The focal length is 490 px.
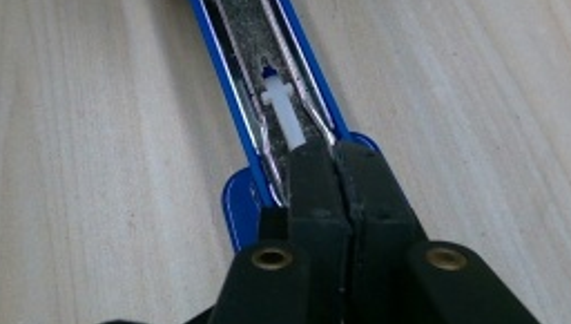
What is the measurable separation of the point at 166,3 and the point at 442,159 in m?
0.108

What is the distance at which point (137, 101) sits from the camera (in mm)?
158

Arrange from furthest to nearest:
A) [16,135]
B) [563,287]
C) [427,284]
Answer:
[16,135], [563,287], [427,284]

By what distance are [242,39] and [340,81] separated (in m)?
0.044

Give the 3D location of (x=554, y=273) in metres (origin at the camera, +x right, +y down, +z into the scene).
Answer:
(0.076, 0.031, 0.136)

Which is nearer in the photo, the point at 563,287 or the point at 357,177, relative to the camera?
the point at 357,177

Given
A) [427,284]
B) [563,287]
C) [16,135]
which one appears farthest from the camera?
[16,135]

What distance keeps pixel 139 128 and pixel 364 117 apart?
0.237 ft

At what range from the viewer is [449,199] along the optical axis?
0.144 meters

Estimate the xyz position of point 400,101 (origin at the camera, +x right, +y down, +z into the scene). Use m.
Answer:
(0.037, -0.019, 0.155)

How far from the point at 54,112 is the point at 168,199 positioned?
0.050 metres

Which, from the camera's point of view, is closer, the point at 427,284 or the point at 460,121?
the point at 427,284

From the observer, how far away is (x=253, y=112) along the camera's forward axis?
12.1 cm

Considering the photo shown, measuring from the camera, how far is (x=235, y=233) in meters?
0.133

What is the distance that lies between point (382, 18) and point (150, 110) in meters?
0.084

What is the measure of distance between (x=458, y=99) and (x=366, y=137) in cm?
3.6

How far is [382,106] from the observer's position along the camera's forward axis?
15.5cm

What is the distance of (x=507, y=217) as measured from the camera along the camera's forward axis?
142 millimetres

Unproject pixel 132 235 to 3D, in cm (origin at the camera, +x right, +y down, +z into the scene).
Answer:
(-4.6, 2.2, 14.5)

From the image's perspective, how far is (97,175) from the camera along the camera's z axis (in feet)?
0.495

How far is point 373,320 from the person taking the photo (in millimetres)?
75

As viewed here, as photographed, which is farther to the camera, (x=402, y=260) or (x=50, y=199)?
(x=50, y=199)

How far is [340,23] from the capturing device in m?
0.165
